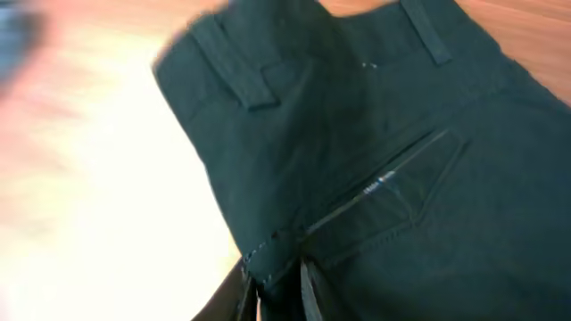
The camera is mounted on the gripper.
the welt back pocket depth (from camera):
19.8cm.
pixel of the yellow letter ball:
Not in frame.
